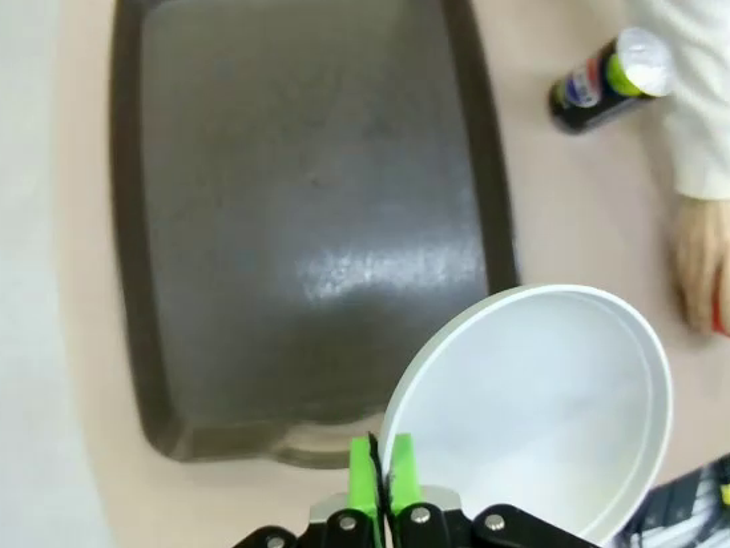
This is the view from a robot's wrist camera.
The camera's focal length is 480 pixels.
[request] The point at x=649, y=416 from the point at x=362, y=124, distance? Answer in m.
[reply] About 0.282 meters.
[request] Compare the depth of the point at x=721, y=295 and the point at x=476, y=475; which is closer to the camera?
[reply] The point at x=476, y=475.
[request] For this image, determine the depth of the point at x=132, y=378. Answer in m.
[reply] About 0.321 meters.
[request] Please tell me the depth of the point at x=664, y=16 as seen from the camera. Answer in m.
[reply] About 0.278 meters.
